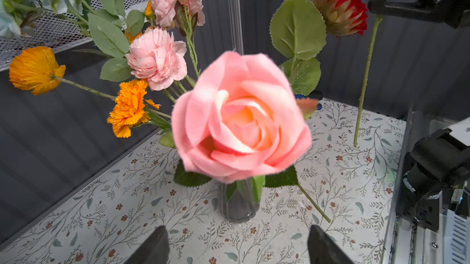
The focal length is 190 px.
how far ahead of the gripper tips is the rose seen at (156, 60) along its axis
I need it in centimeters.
17.3 centimeters
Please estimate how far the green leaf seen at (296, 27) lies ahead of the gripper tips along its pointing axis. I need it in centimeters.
20.8 centimeters
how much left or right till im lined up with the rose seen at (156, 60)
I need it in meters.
0.095 meters left
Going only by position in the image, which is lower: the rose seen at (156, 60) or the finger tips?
The finger tips
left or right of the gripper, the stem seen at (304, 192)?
Right
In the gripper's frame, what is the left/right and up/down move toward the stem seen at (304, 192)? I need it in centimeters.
16.7 centimeters right, then 26.3 centimeters down
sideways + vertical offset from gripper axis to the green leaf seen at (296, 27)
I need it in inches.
3.0 inches right, then 3.3 inches up
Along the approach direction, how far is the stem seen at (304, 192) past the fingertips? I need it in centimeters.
29.2 centimeters
